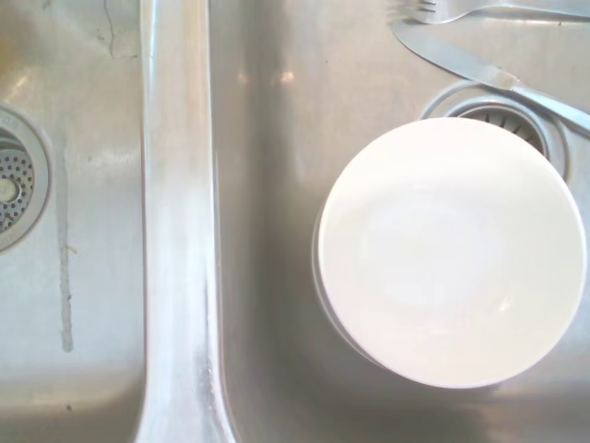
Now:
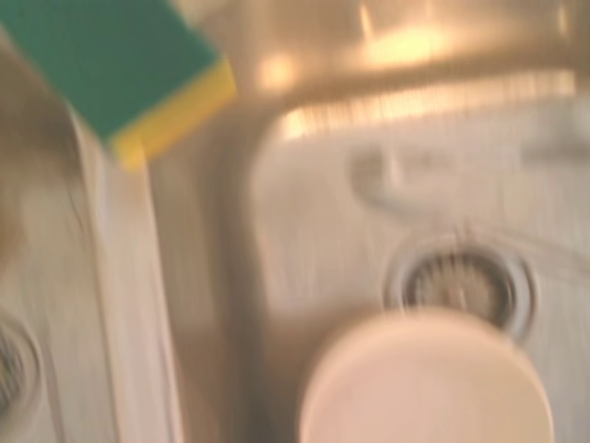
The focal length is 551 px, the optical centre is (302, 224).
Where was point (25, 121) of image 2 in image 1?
out of view
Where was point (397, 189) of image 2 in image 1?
[438, 36]
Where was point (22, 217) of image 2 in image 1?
[52, 23]
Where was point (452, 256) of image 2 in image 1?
[487, 109]
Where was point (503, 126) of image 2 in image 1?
out of view
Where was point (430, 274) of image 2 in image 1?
hidden
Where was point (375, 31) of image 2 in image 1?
out of view
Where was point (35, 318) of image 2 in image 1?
[53, 126]
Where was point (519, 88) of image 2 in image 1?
out of view
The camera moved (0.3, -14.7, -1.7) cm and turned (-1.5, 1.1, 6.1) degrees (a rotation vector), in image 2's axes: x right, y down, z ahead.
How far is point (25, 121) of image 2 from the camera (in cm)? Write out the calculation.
Same point in image 1: out of view, so can't triangulate
Depth ≈ 46.7 cm
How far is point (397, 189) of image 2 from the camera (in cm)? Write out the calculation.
Same point in image 1: (438, 36)
Lens distortion: small
Corrected for the turn = (438, 36) rotated by (1.5, -1.1, -6.1) degrees = (407, 8)
Parallax in y = 8 - 189 = -181 px
Pixels from centre = 8 - 224 = -216 px
Depth = (focal length * move down - pixels from centre * move ahead) / parallax = (551 * (-14.7) - (-216) * (-1.7)) / (-181) = (-8099.7 - 367.2) / (-181) = -8466.9 / (-181) = 46.8 cm
